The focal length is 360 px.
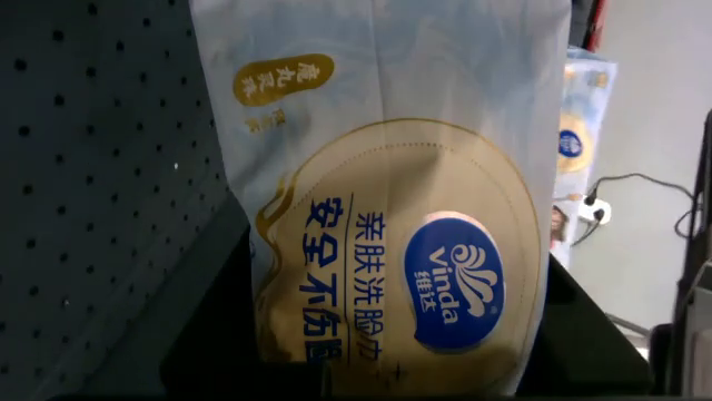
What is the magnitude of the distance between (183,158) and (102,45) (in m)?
0.103

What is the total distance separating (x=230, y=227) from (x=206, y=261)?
0.126 feet

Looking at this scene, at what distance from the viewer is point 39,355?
254 mm

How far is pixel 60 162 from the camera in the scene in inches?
8.67

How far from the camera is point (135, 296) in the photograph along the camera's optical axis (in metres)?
0.310

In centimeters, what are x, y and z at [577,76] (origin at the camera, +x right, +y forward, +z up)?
(18.5, 29.7, 10.7)

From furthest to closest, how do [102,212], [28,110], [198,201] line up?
[198,201]
[102,212]
[28,110]

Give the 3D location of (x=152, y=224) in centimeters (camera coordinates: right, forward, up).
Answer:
(-16.3, 30.0, -1.4)

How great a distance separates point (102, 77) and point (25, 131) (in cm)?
5.2

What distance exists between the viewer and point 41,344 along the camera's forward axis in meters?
0.252

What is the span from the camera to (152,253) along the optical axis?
0.310 m

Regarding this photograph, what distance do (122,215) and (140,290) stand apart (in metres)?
0.078

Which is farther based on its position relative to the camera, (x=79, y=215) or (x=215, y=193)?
(x=215, y=193)

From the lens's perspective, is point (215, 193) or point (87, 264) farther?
point (215, 193)

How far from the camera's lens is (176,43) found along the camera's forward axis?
0.847 feet

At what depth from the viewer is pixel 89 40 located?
209 millimetres

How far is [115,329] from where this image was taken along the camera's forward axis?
11.91 inches

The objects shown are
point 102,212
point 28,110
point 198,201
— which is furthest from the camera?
point 198,201

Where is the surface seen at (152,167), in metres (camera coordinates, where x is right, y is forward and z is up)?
(-0.152, 0.280, 0.030)

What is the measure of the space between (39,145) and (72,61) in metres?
0.051

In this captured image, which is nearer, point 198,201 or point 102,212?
point 102,212

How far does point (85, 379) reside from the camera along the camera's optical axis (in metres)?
0.293

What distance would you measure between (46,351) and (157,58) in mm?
219
